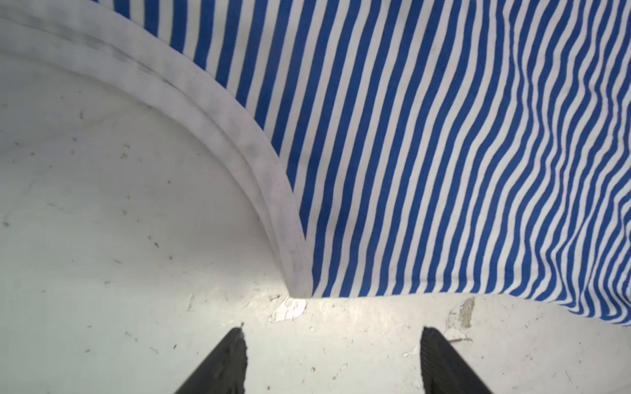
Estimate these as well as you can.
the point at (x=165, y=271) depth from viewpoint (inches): 5.1
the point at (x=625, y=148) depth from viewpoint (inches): 5.9
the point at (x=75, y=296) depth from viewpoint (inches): 5.0
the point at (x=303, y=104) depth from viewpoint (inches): 5.0
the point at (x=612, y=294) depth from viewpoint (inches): 6.4
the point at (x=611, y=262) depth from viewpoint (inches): 6.4
